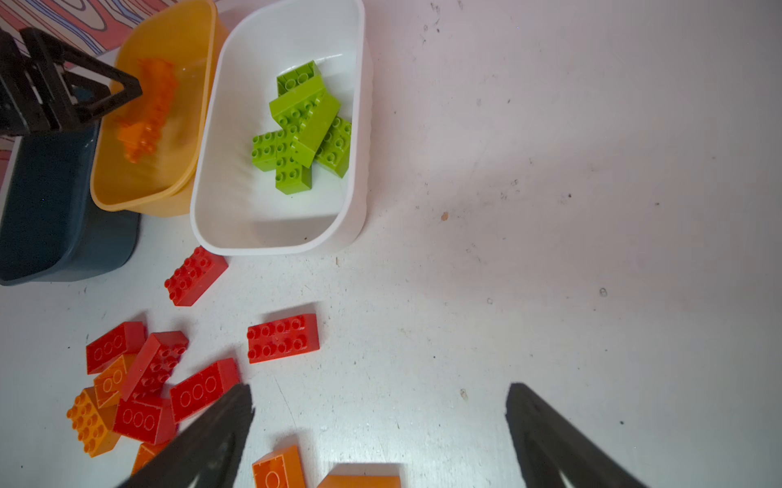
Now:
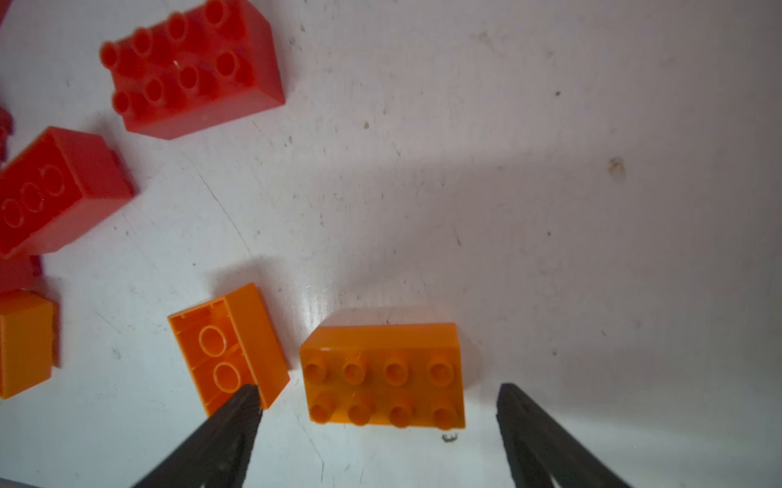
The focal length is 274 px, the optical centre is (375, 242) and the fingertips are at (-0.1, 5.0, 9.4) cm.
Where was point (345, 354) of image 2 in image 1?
out of view
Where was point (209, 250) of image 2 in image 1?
[273, 421]
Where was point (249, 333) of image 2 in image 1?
[291, 478]
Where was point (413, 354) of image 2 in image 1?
out of view
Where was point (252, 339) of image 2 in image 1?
[293, 481]
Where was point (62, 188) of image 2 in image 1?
[213, 389]
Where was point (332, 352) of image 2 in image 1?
out of view
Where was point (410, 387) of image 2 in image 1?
out of view
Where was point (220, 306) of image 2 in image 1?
[279, 459]
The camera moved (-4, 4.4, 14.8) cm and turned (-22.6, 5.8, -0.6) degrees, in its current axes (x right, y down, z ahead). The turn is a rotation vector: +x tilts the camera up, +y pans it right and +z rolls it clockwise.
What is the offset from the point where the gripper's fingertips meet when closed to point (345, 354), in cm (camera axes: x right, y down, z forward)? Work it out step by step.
Match in image 1: out of view, so can't triangulate
Estimated depth ≈ 10.7 cm
Right of the camera ≈ -1.2 cm
Down from the camera ≈ 4.1 cm
From the fingertips = (right, down, depth) - fingertips = (-1.2, 4.1, 10.7) - (-0.1, 5.0, 9.4) = (-1.1, -0.9, 1.3) cm
Is that point where the fingertips would close? no
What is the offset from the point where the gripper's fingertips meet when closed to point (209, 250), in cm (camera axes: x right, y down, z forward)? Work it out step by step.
Match in image 1: (273, 421)
Lens distortion: small
With the camera's turn undone = (273, 421) rotated by (22.6, -5.8, 0.6) degrees = (257, 296)
Shift in x = 257 - 209 = 48 px
Pixels from centre = 257 - 375 = -118 px
Depth = (focal length * move right - pixels from centre * move ahead) / shift = (274 * (-4) - (-118) * 14.8) / 48 = (-1096 - (-1746.4)) / 48 = 650.4 / 48 = 13.5 cm
Right of the camera = (x - centre x) * depth / focal length = (209 - 375) * 13.5 / 274 = -8.2 cm
Down from the camera = (y - centre y) * depth / focal length = (250 - 242) * 13.5 / 274 = 0.4 cm
From the fingertips = (right, down, depth) - fingertips = (-8.2, 0.4, 13.5) - (-0.1, 5.0, 9.4) = (-8.1, -4.6, 4.1) cm
Is that point where the fingertips would close? no
